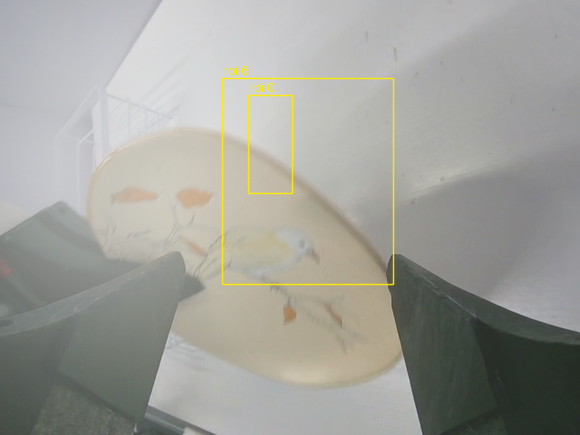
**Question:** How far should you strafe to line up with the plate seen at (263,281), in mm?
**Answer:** The lateral shift required before the jaws line up with the plate seen at (263,281) is 16 mm left.

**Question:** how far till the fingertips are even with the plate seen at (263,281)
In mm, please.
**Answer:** To be level with the plate seen at (263,281), the gripper must still advance 28 mm.

